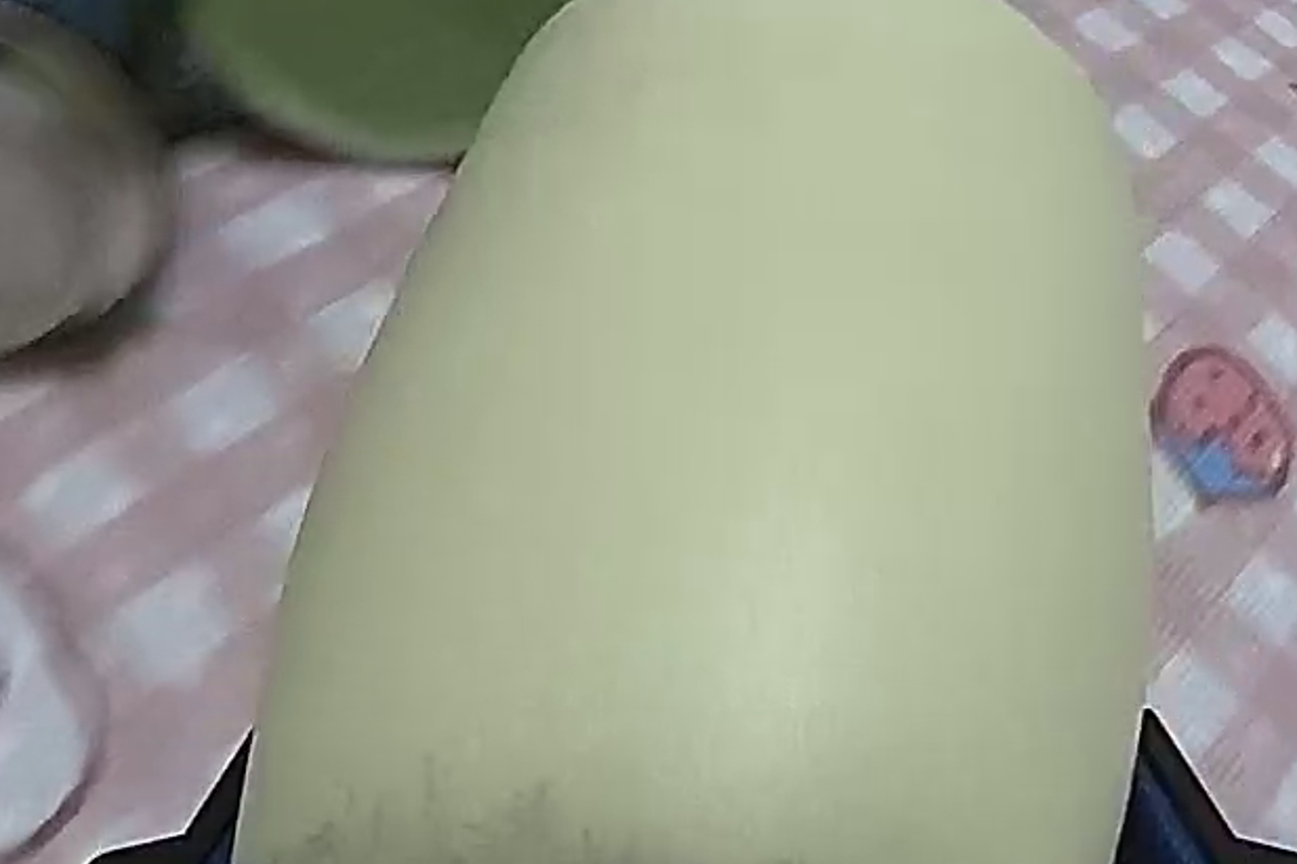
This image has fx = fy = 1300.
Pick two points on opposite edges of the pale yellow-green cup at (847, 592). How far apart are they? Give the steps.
Actual size ~ 6.6 cm
Endpoints: (319, 487), (1149, 653)
Size in the image = sqrt((1149 - 319)**2 + (653 - 487)**2) = 846 px
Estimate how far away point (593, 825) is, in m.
0.074
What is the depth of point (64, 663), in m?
0.142
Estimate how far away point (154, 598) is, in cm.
15.0
